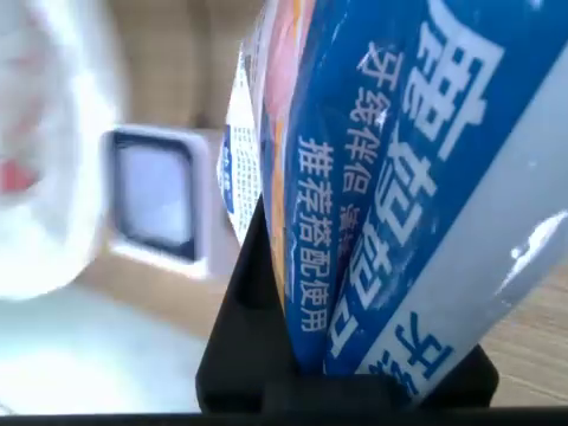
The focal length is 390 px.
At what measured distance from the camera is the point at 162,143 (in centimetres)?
25.0

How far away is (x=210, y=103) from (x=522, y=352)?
10.76 inches

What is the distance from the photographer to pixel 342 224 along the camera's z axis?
0.062 m

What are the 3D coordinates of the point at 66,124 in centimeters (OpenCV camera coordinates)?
(-21.4, -8.7, 38.0)

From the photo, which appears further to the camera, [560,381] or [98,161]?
[98,161]

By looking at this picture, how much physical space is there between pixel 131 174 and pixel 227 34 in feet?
0.421

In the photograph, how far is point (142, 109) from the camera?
334 millimetres

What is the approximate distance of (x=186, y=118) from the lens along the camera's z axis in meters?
0.314

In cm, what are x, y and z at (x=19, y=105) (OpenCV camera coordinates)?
(-26.6, -10.8, 38.6)

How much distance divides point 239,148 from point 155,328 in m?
0.301

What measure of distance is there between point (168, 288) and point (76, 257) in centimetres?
8.1

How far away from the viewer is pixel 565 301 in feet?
0.721

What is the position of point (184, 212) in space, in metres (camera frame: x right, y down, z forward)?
(-0.066, 0.000, 0.255)

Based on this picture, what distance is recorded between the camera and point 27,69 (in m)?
0.384

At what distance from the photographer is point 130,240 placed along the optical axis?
0.937ft

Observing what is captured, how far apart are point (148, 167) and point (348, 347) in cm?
22.5

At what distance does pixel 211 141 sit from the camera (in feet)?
0.809

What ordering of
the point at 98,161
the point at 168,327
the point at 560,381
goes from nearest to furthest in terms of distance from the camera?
1. the point at 560,381
2. the point at 98,161
3. the point at 168,327

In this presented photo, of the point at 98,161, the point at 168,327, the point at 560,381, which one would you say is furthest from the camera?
the point at 168,327

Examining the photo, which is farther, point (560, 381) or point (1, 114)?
point (1, 114)

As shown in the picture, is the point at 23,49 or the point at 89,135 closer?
the point at 89,135

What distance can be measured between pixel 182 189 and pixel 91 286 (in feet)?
0.719

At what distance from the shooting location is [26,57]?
0.382m
